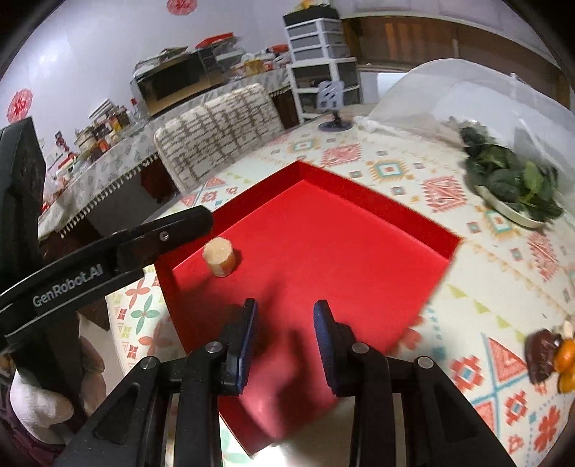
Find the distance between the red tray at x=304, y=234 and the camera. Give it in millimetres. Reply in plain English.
Looks like 241 mm.
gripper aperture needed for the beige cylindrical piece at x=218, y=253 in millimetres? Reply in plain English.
30 mm wide.
